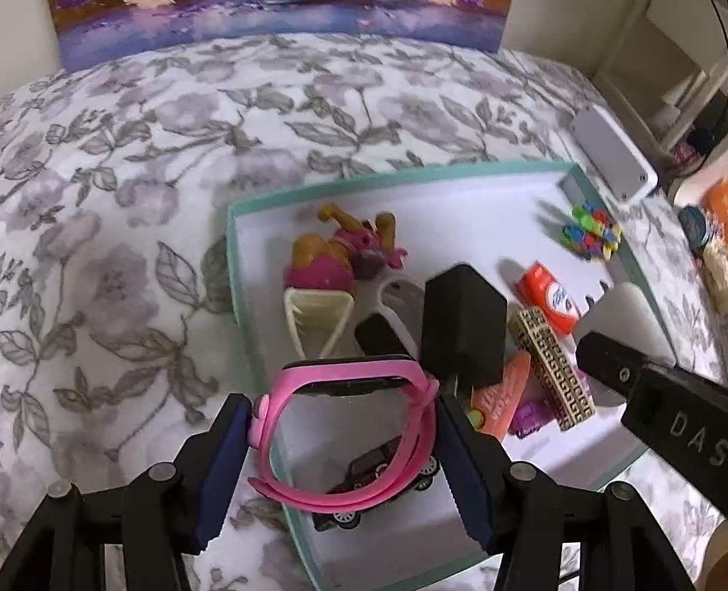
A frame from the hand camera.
Say the depth of the point at x=424, y=190. (in cm) Just the number.
25.0
For the point at x=66, y=112 and the point at x=256, y=443, which is farther from the camera?
point at x=66, y=112
Camera distance of the point at x=586, y=281? (in cm) Just the number.
25.1
Depth reading at the point at x=415, y=581? (in cm) Just the number.
13.8
